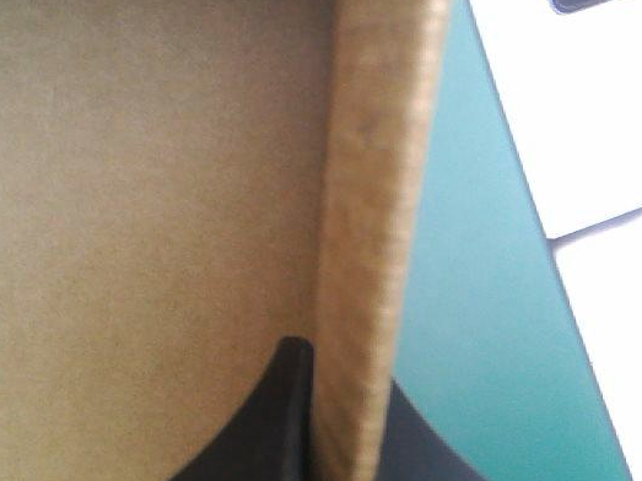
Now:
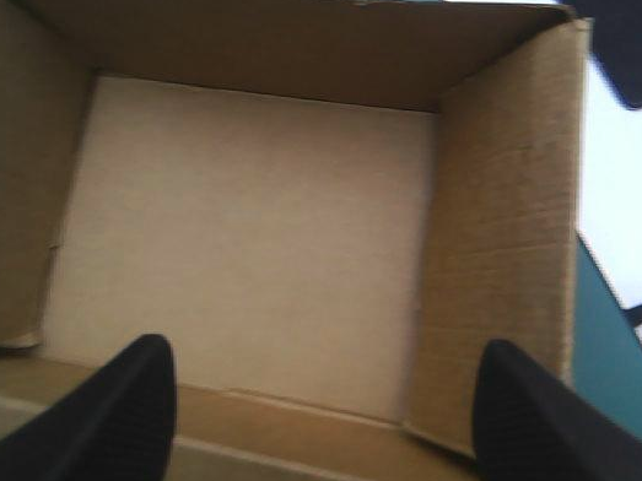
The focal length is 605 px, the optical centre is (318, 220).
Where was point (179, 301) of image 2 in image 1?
out of view
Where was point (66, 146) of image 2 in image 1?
out of view
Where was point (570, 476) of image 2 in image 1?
on the gripper
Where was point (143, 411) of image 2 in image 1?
on the gripper
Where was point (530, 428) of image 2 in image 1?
on the gripper
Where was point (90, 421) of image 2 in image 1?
on the gripper
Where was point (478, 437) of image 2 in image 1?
on the gripper
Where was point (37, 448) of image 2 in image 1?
on the gripper
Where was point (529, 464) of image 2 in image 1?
on the gripper
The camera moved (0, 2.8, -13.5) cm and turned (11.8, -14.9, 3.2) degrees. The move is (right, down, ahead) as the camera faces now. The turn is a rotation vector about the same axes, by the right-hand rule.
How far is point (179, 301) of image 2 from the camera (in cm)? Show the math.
Same point in image 1: out of view, so can't triangulate
Depth: about 34.1 cm
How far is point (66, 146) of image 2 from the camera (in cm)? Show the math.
Same point in image 1: out of view, so can't triangulate
Depth: about 35.7 cm
